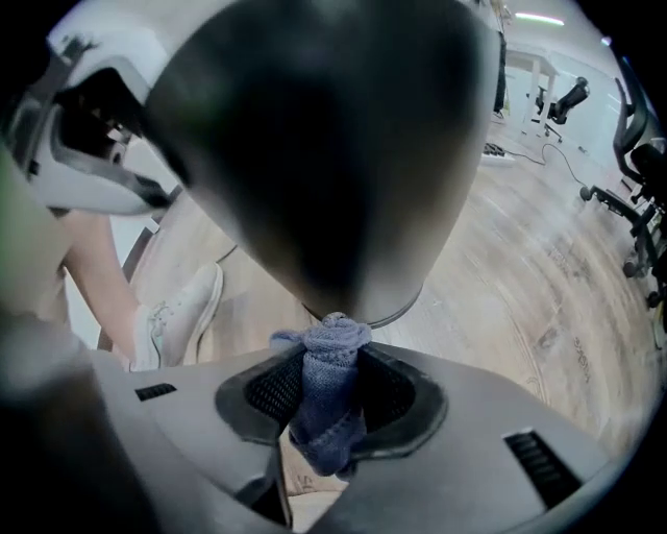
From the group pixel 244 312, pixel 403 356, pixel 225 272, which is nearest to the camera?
pixel 403 356

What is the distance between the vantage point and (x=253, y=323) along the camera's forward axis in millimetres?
253

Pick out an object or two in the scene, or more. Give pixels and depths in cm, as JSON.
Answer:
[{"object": "blue-grey knitted cloth", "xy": [327, 392], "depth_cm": 7.7}]

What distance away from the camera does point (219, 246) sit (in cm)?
40.0

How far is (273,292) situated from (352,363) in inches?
9.03

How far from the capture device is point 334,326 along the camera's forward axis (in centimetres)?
9.5

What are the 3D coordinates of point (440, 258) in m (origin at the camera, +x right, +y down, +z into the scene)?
(0.186, -0.012, 0.237)

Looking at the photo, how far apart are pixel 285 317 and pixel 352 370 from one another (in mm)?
191

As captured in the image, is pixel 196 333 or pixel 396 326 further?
pixel 196 333

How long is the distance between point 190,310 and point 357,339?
321mm

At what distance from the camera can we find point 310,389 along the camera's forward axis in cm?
8.0

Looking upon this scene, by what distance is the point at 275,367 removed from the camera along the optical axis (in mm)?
65

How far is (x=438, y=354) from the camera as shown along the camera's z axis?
0.167 metres

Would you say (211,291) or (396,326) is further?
(211,291)

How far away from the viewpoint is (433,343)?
0.578ft

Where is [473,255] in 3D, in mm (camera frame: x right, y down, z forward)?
(251, -18, 222)

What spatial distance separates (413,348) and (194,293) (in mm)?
391

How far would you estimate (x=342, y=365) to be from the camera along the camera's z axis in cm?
8.0
